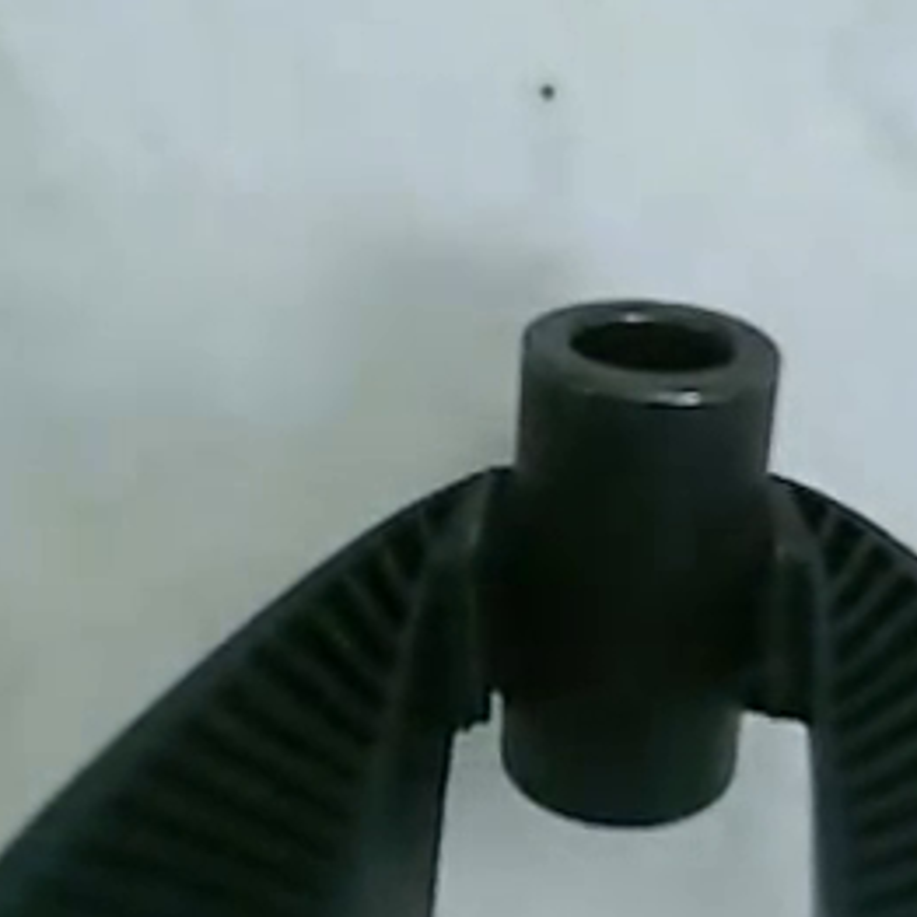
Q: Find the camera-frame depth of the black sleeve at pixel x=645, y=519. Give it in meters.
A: Around 0.113 m.
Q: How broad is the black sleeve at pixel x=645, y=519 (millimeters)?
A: Approximately 22 mm.
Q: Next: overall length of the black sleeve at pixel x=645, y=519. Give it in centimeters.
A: Approximately 4.1 cm.
